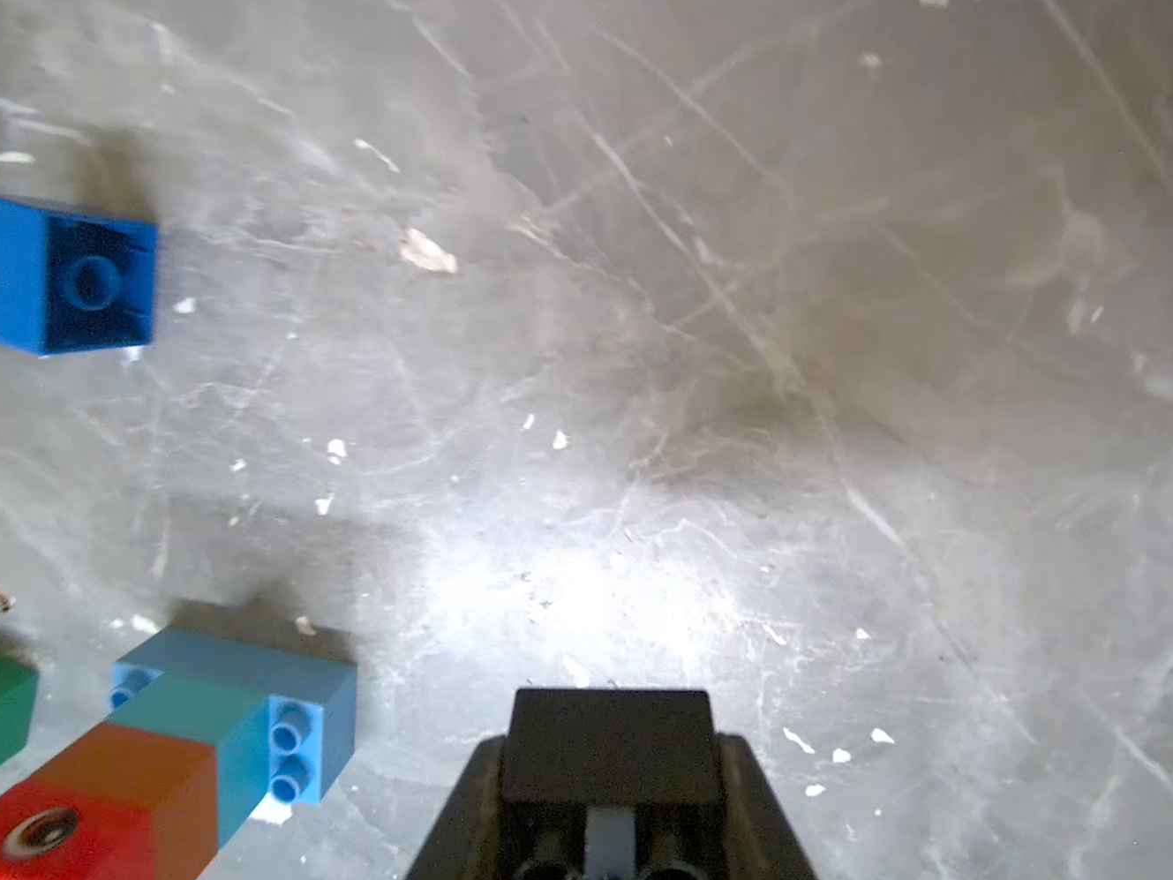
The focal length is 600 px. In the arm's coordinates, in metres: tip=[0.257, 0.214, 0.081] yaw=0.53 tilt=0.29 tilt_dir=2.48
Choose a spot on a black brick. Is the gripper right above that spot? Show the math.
Black brick: pixel (611, 725)
Spot straight below the gripper: (604, 772)
Gap right in the picture ≈ 0.002 m
Gap up in the picture ≈ 0.014 m
Picture right, in the arm's axes = (cos(yaw), sin(yaw)) = (cos(0.53), sin(0.53)) = (0.863, 0.506)
Picture up, in the arm's axes = (-sin(yaw), cos(yaw)) = (-0.506, 0.863)
Move = gap right * picture right + gap up * picture up = 0.002 * (0.863, 0.506) + 0.014 * (-0.506, 0.863) = (-0.005, 0.013) m
Target = tip + move = (0.257, 0.214) + (-0.005, 0.013) = (0.252, 0.227) m
Distance to move = sqrt((-0.005)^2 + 0.013^2) = 0.014 m
Lined up (within 0.02 m)? 0.014 < 0.02, so yes
